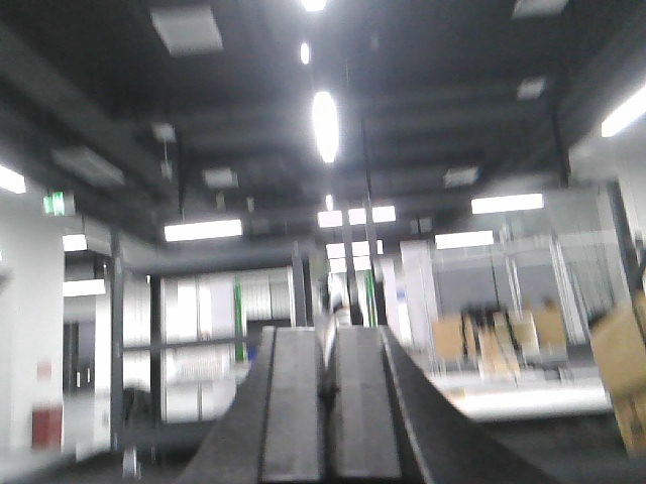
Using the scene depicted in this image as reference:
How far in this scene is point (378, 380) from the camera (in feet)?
0.31

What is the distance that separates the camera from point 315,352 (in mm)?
100

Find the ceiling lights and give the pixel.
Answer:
(325, 127)

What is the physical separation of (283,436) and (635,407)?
1.14 metres

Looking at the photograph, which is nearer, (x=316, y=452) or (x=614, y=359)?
(x=316, y=452)

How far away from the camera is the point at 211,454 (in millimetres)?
76

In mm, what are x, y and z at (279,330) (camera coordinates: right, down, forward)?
(-9, 22, 107)

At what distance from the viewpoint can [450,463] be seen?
0.234 ft

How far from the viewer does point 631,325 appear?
3.177 ft

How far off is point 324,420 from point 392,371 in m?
0.02

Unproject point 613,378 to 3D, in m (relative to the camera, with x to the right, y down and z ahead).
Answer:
(0.610, 0.321, 1.051)

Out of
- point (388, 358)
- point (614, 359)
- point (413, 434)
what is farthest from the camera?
point (614, 359)

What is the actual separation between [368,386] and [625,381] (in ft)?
3.71

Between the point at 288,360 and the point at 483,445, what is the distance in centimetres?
3.8

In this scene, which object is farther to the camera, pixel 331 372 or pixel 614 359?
pixel 614 359

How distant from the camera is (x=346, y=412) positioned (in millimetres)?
87

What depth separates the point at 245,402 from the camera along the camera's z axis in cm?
8.9

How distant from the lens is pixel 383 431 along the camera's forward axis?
0.08 m
